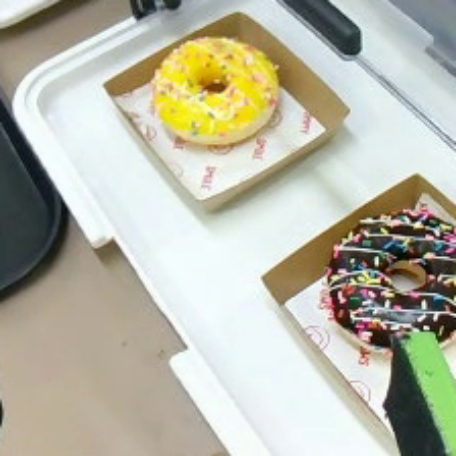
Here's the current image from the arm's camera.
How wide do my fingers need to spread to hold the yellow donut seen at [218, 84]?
It measures about 92 mm.
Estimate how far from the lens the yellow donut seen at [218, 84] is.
The depth is 552 mm.
